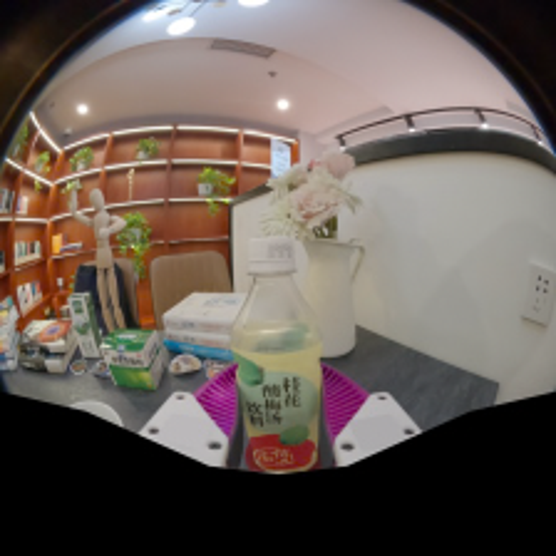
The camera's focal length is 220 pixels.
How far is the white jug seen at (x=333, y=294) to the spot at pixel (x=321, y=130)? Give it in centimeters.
~280.8 centimetres.
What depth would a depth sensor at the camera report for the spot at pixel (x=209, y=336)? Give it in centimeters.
~35.0 centimetres.
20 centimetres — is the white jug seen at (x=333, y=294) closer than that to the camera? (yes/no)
No.
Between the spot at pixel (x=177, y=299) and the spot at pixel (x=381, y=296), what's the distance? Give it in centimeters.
~81.0 centimetres.
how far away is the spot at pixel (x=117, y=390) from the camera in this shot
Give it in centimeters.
~22.7 centimetres.
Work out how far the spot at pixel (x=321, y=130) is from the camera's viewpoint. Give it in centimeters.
~232.2 centimetres.
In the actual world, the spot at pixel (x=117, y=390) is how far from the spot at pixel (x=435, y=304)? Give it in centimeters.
~56.1 centimetres.
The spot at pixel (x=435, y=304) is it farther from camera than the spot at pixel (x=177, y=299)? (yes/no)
No.
